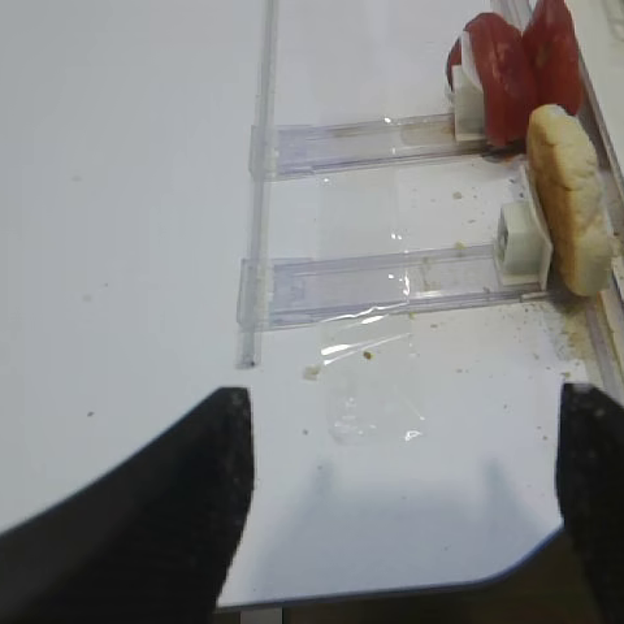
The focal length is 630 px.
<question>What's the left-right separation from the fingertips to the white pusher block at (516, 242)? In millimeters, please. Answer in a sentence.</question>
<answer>The lateral offset of the white pusher block at (516, 242) from the gripper fingertips is 54 millimeters to the right.</answer>
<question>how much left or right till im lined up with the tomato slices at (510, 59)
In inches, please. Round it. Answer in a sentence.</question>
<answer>Lining my fingers up with the tomato slices at (510, 59) takes a sideways move of 2 inches to the right.</answer>
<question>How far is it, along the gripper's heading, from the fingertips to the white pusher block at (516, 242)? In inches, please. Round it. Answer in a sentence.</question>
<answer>Counting only the direction the gripper points, the white pusher block at (516, 242) is ahead of the jaw tips by 7 inches.</answer>
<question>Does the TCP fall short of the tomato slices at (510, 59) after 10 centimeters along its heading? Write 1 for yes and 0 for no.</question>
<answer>1</answer>
